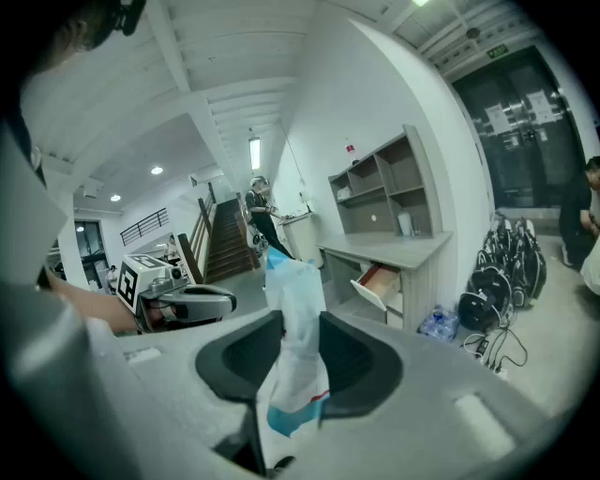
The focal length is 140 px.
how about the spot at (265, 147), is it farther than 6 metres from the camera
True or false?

False

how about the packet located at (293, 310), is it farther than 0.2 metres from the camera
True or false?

False

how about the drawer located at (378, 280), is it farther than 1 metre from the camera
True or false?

False

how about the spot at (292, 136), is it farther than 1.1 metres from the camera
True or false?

True

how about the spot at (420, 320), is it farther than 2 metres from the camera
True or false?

False

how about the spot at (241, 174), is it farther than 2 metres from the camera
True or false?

True

